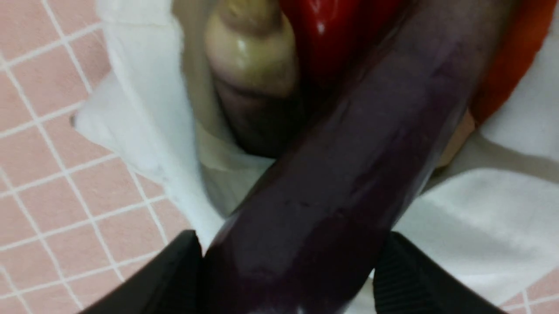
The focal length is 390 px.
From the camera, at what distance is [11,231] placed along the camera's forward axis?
31.2 centimetres

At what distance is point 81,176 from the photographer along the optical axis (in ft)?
0.972

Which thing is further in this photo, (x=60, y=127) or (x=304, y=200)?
(x=60, y=127)

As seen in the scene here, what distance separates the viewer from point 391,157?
104 mm

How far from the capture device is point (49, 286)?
323 millimetres

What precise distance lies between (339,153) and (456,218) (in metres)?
0.081

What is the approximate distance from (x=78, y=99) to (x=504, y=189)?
26.6cm

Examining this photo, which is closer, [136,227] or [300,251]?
[300,251]

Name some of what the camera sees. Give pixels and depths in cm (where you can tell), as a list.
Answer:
- eggplant (350, 174): 10.1 cm
- pepper (340, 30)
- small beige vegetable (253, 65)

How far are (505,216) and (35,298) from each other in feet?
1.150

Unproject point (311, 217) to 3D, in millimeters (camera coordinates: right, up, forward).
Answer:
(8, -14, 99)

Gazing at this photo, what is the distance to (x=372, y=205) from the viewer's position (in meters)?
0.103

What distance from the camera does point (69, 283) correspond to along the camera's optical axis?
32.1 cm

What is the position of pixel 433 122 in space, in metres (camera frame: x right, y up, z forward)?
(0.042, 0.011, 0.109)

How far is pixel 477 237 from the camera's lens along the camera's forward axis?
0.157m

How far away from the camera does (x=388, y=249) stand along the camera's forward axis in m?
0.104

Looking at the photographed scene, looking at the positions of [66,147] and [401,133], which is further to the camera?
[66,147]

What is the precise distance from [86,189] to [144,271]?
0.784 feet
